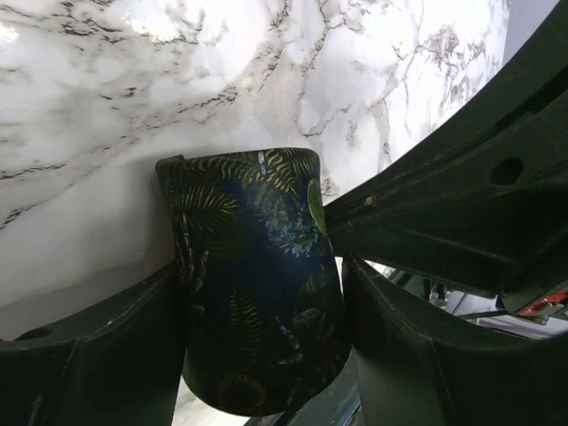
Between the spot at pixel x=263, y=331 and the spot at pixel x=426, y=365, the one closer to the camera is the spot at pixel x=426, y=365.
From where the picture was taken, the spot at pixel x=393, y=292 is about 10.1 cm away.
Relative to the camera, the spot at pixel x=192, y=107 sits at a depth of 14.1 cm.
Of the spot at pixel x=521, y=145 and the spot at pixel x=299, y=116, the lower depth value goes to the spot at pixel x=521, y=145.
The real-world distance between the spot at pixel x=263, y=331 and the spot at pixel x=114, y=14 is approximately 10.3 cm.
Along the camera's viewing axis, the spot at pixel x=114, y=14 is 11.2 cm out.
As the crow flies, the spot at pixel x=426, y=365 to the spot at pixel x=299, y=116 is 15.5 cm.
